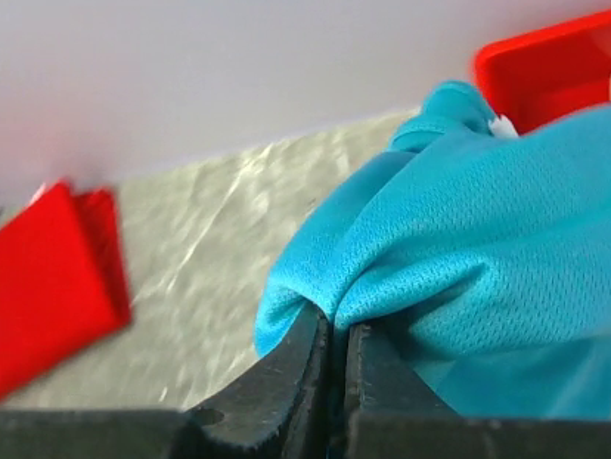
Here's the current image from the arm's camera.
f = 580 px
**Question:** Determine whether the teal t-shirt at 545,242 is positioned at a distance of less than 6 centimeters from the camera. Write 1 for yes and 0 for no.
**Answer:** 0

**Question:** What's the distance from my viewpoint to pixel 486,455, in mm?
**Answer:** Pixel 486,455 sits about 31 millimeters away.

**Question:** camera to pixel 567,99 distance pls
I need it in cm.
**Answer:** The depth is 52 centimeters.

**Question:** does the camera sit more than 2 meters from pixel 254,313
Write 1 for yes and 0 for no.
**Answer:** 0

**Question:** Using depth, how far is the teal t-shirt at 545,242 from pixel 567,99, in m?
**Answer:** That's roughly 0.45 meters.

